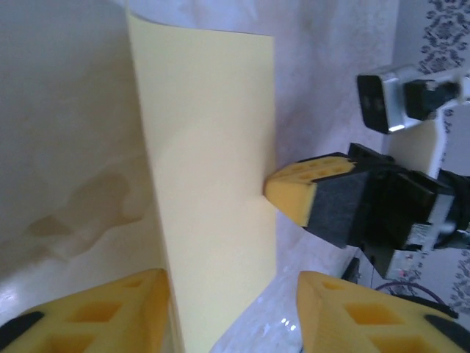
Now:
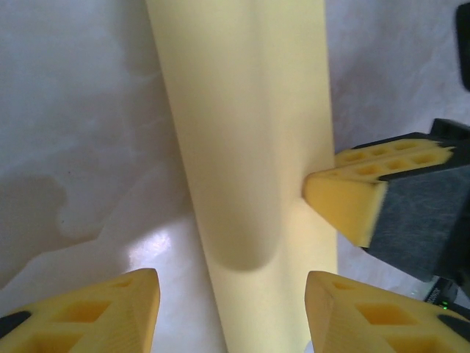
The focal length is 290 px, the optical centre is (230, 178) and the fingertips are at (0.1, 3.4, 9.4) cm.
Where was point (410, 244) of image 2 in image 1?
[331, 223]
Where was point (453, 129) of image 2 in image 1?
[360, 150]
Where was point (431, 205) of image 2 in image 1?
[342, 198]
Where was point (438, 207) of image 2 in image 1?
[346, 199]
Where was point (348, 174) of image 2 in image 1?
[294, 179]
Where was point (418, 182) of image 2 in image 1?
[334, 183]
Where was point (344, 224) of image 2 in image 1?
[291, 211]
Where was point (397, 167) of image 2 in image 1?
[323, 174]
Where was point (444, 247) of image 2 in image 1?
[351, 225]
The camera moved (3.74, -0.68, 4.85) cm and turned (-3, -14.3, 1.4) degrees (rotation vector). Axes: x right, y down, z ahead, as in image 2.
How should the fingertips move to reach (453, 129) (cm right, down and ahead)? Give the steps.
In image 1: (360, 150)
Lens distortion: small
Corrected for the turn = (360, 150) rotated by (3, 14.3, -1.4) degrees = (461, 124)
Parallax in x = 461 − 453 = 8 px, too small to triangulate
Depth by eye ≈ 15.5 cm
Right of the camera ≈ 12.1 cm
Down from the camera ≈ -2.7 cm
Offset = (right, down, depth) − fingertips = (12.1, -2.7, 15.5) − (0.1, 3.4, 9.4) = (12.0, -6.1, 6.1) cm
Between the fingers? no
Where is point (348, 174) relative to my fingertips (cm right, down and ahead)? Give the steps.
In image 1: (294, 179)
Lens distortion: small
Corrected for the turn = (294, 179) rotated by (3, 14.3, -1.4) degrees = (376, 160)
Parallax in x = 376 − 348 = 28 px
Pixels from centre = 376 − 230 = 146 px
Depth = (focal length × move right − pixels from centre × move ahead) ÷ parallax = (290 × 3.74 − 146 × 4.85) ÷ 28 = (1084.6 − 708.1) ÷ 28 = 376.5 ÷ 28 = 13.4 cm
Right of the camera = (x − centre x) × depth ÷ focal length = (348 − 230) × 13.4 ÷ 290 = 5.5 cm
Down from the camera = (y − centre y) × depth ÷ focal length = (174 − 178) × 13.4 ÷ 290 = -0.2 cm
Offset = (right, down, depth) − fingertips = (5.5, -0.2, 13.4) − (0.1, 3.4, 9.4) = (5.4, -3.6, 4.0) cm
Between the fingers? no
